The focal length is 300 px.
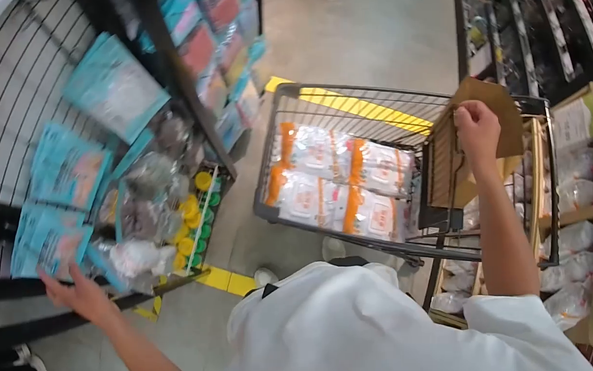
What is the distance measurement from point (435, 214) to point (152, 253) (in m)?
0.727

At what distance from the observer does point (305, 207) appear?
88.7 cm

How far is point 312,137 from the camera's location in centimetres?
93.5

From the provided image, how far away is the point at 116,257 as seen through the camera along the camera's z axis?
20.67 inches

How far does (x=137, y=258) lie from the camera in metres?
0.555

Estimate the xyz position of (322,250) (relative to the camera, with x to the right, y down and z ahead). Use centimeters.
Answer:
(11.4, 29.3, 132.0)

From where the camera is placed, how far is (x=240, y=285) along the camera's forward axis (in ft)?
4.278

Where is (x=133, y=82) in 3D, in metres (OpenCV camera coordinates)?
(-0.300, -0.178, 0.458)

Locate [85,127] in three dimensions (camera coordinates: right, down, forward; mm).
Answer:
(-399, -95, 449)

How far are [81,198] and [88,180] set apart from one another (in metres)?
0.038

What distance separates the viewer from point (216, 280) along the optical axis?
4.313ft

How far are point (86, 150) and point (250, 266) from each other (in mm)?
991

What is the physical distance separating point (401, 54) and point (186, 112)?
5.907ft

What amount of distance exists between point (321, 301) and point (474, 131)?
1.137 feet

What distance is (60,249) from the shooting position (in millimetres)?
387

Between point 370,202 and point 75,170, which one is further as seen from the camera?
point 370,202

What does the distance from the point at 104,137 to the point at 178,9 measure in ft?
1.014

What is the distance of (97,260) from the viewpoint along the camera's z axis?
0.491 meters

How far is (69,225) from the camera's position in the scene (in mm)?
422
